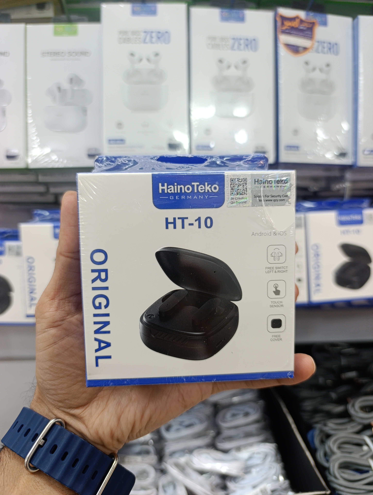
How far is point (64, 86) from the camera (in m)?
0.415
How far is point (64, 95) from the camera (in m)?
0.415
